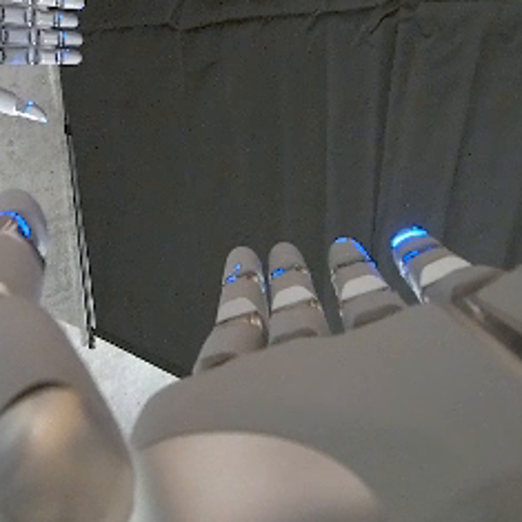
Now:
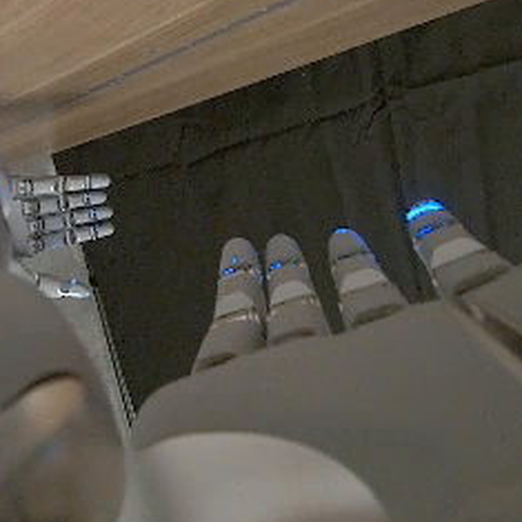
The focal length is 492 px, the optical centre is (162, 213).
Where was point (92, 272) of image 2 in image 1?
[67, 119]
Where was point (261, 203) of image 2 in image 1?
[247, 88]
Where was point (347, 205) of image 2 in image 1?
[332, 109]
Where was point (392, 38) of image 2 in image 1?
out of view
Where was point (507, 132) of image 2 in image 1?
[505, 70]
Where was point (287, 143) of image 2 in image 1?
[288, 30]
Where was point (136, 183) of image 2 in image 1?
[127, 38]
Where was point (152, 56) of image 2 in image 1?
out of view
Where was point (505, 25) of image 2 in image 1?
out of view
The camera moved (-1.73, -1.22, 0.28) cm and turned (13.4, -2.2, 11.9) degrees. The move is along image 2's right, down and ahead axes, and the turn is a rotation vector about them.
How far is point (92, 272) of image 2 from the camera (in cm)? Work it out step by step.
Match in image 1: (67, 119)
Lens distortion: small, but non-square pixels can throw off triangulation
Estimated depth: about 123.0 cm
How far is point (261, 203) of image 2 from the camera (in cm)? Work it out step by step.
Match in image 1: (247, 88)
Lens distortion: small, but non-square pixels can throw off triangulation
Estimated depth: about 90.8 cm
